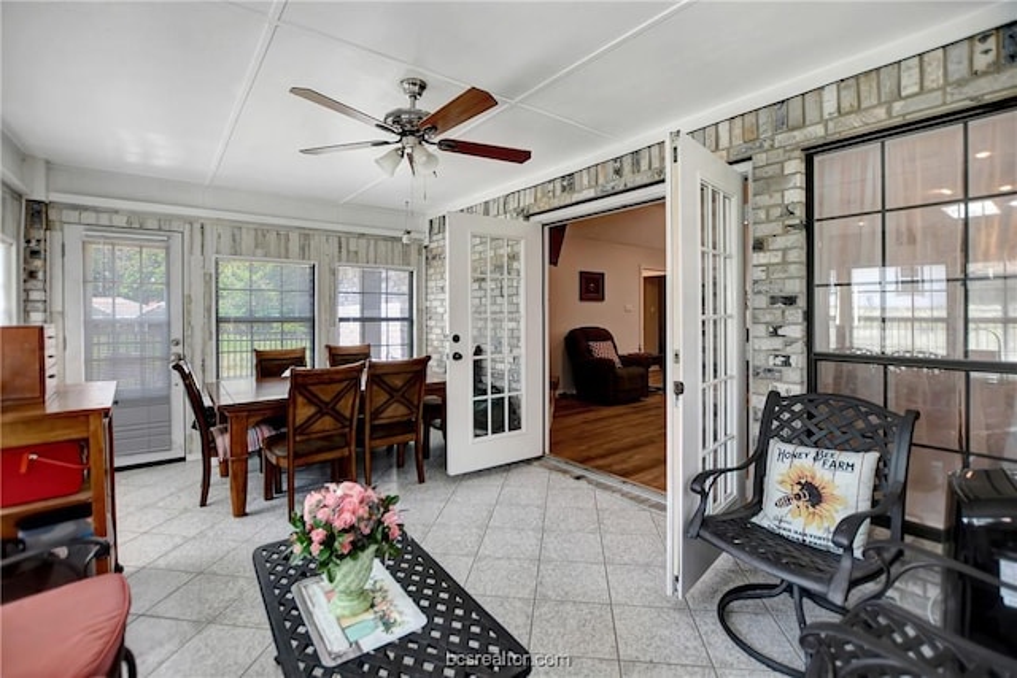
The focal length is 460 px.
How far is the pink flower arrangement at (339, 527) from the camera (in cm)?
133.5
